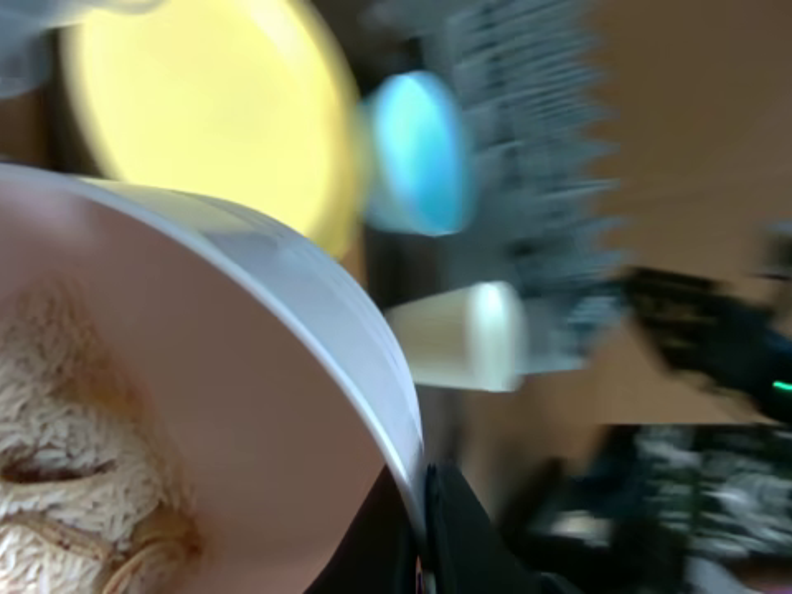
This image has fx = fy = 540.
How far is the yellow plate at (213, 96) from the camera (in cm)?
30.5
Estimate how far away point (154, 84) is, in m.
0.261
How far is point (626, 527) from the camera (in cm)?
48.2
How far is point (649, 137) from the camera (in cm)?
90.4
